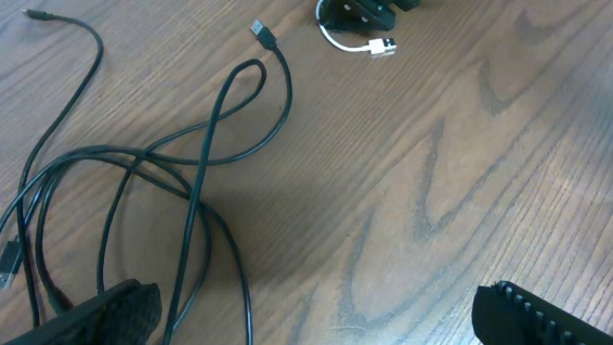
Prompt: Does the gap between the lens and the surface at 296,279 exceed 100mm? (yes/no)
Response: Yes

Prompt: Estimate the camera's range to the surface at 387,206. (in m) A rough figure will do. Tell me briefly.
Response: Seen from the camera, the surface at 387,206 lies at a depth of 0.30m.

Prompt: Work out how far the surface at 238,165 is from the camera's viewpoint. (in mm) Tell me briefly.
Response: In camera coordinates, the surface at 238,165 has a depth of 328mm.

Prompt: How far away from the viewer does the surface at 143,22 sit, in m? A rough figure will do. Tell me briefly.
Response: Along the camera's viewing axis, the surface at 143,22 is 0.40m out.

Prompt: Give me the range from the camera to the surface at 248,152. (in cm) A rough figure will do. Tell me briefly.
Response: The surface at 248,152 has a depth from the camera of 33cm.

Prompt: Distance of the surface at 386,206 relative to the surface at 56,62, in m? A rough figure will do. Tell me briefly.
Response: The estimated distance from the surface at 386,206 to the surface at 56,62 is 0.38m.

